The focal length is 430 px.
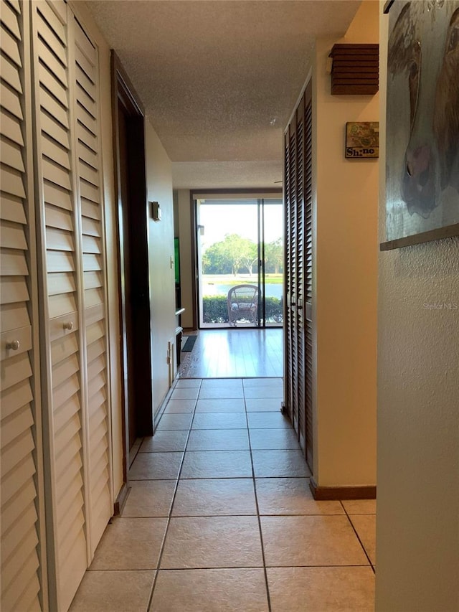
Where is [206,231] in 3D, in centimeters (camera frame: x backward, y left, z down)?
(-800, 44, -140)

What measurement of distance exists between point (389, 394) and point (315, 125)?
144cm

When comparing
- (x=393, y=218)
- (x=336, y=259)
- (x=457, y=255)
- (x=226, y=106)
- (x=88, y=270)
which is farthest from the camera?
(x=226, y=106)

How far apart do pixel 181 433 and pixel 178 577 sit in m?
1.40

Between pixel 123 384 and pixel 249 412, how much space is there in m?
1.48

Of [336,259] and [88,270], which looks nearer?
[88,270]

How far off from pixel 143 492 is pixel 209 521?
0.44 metres

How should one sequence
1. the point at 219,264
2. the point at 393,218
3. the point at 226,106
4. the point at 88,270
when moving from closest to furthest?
the point at 393,218, the point at 88,270, the point at 226,106, the point at 219,264

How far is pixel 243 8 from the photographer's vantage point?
1.71 m

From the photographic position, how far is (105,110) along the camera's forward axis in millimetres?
1938

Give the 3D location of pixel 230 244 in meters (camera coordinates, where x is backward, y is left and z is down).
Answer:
(-8.01, -0.02, -1.16)

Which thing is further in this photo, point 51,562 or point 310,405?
point 310,405

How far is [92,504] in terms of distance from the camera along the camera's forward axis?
1673mm

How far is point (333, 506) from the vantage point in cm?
207

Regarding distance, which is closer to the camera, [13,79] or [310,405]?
[13,79]

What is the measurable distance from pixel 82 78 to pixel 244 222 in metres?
6.42

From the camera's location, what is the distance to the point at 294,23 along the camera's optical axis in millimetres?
1833

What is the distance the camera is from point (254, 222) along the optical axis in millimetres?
7910

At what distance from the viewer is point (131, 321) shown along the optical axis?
291 centimetres

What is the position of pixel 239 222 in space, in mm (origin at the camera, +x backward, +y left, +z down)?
(-7969, -195, -1558)

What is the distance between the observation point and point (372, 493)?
84.3 inches

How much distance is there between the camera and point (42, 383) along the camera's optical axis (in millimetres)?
1209

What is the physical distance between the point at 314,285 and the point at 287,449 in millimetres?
1166
